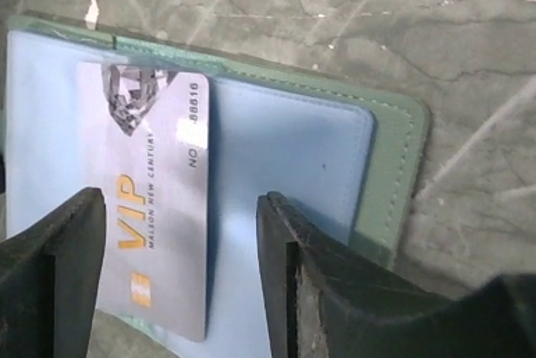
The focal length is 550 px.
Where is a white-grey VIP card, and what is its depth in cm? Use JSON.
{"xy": [144, 114], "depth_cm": 16.8}
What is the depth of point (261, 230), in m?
0.14
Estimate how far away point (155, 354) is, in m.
0.20
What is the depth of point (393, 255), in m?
0.14
